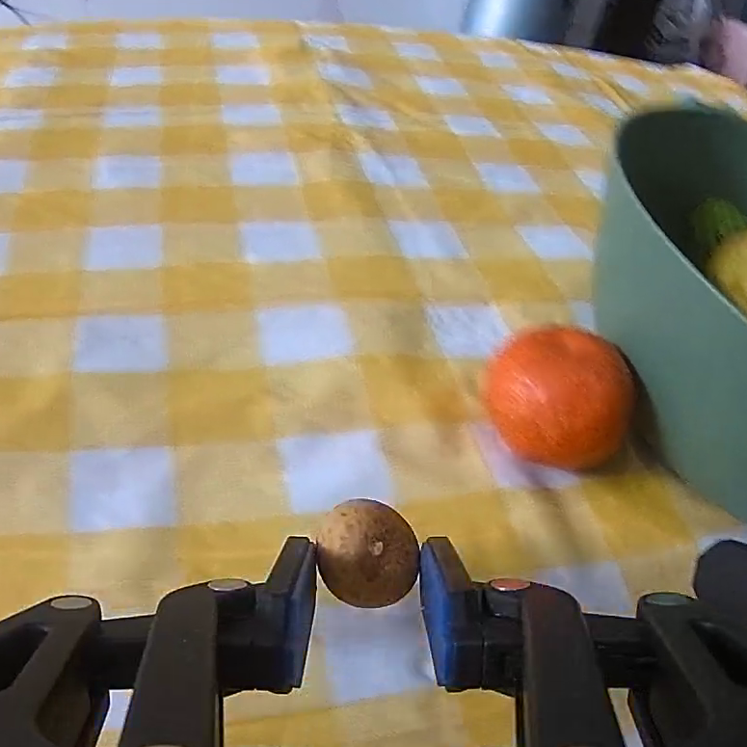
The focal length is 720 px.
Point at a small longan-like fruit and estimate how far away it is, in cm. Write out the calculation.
Position in the image: (369, 553)
Opposite edges: (366, 499), (366, 608)
Span in the image = 608 - 499 = 109 px
Actual span ≈ 2.3 cm
Depth = focal length × actual span / span in the image = 720 × 2.3 / 109 = 15.2 cm
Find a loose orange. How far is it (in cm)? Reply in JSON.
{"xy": [557, 397], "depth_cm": 19.9}
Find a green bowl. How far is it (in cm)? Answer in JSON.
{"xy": [739, 436], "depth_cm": 18.1}
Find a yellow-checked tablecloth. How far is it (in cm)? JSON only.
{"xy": [35, 280], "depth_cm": 24.0}
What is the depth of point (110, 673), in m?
0.091
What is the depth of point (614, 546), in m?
0.206
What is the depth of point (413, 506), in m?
0.204
